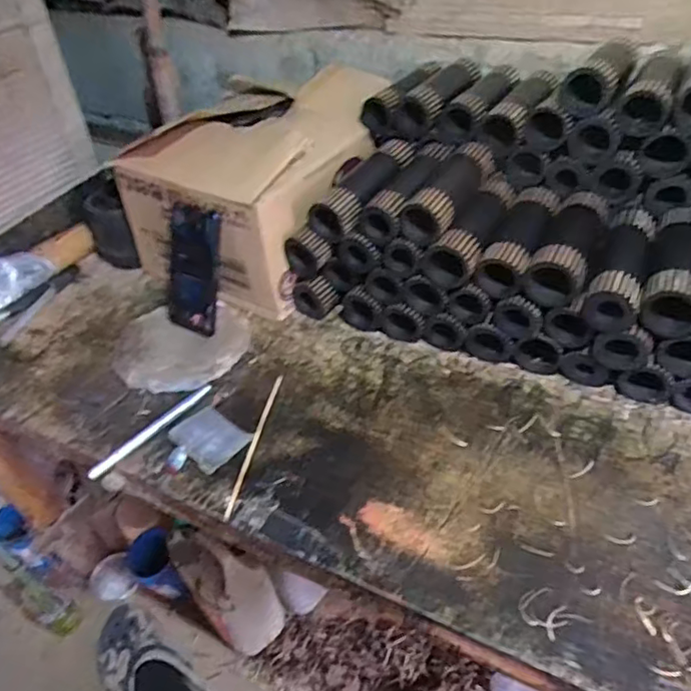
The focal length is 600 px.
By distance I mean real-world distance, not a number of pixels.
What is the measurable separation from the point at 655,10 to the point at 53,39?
85.6cm

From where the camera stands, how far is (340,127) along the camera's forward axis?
2.609 ft

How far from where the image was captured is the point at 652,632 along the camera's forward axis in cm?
47.5

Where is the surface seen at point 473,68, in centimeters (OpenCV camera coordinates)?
(18.8, -40.7, 87.5)

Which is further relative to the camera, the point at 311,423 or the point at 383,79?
the point at 383,79

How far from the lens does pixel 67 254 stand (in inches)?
35.65

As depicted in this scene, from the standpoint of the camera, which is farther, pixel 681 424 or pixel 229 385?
pixel 229 385

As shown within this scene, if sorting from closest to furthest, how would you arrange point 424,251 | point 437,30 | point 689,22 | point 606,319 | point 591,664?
point 591,664 → point 606,319 → point 424,251 → point 689,22 → point 437,30

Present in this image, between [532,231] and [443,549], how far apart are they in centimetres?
37.2

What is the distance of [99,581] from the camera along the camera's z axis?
1.09 metres

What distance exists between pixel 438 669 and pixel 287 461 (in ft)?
1.73

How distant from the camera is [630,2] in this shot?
79.5 cm

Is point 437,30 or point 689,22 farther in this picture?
point 437,30

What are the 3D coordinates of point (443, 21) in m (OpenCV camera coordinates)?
(0.146, -0.485, 0.892)

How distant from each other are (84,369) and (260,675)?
1.886 feet

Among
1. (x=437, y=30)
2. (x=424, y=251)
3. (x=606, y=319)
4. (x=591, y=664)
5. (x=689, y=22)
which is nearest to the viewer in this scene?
(x=591, y=664)

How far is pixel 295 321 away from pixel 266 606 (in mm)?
475

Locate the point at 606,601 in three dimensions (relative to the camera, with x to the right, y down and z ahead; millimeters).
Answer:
(217, 213, 495)

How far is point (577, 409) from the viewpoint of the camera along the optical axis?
2.175ft

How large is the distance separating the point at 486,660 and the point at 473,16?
0.84 metres

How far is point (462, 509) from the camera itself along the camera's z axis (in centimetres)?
57.1

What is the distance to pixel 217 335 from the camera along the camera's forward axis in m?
0.78

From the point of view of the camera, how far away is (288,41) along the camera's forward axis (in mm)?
1012
